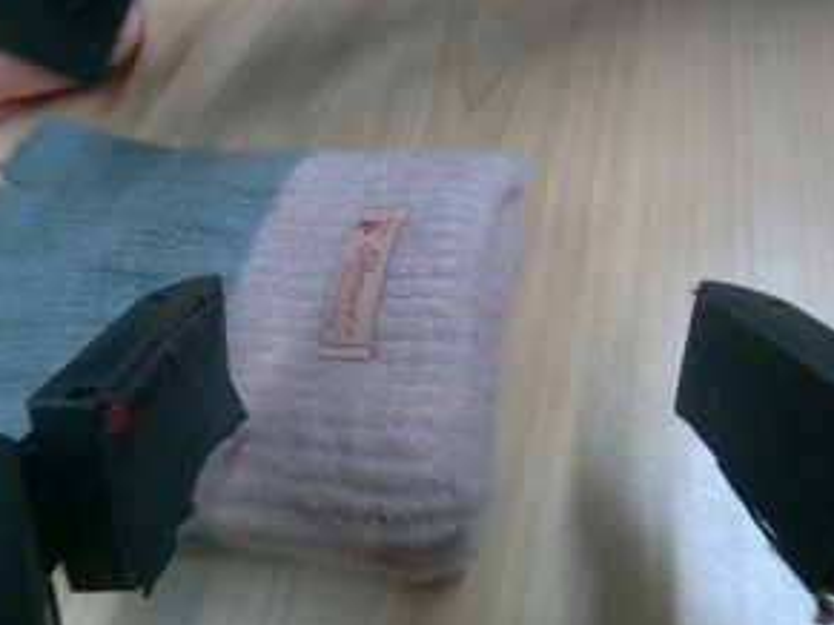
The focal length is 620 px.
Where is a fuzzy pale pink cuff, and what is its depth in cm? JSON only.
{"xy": [351, 483], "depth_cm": 11.8}
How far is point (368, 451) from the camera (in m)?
0.119
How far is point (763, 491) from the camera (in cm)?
7.9
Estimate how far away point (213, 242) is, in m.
0.160
